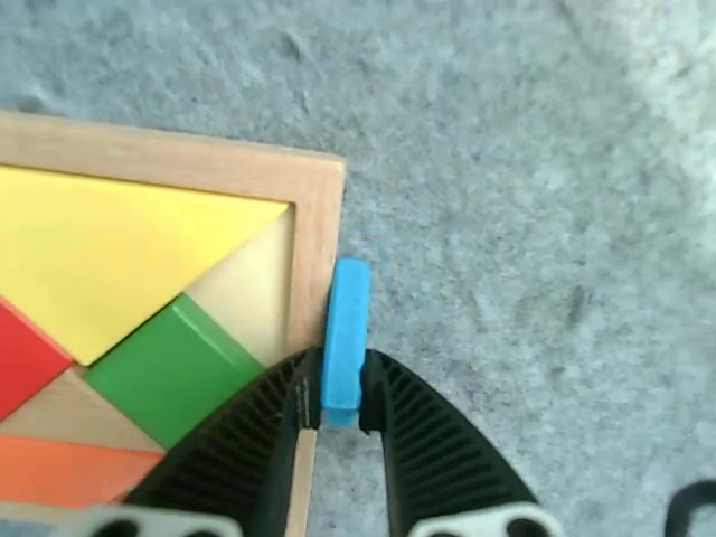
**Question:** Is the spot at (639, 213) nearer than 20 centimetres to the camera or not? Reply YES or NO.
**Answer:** YES

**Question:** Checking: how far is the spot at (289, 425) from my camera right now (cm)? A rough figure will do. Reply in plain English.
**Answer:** The spot at (289, 425) sits 10 centimetres from the camera.

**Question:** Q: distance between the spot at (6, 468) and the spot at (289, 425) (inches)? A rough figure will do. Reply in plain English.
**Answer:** The spot at (289, 425) lies at a distance from the spot at (6, 468) of about 4 inches.

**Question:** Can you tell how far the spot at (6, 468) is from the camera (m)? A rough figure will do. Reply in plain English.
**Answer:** Looking through the camera, the spot at (6, 468) is about 0.14 metres away.

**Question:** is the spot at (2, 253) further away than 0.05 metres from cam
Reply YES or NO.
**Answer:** YES

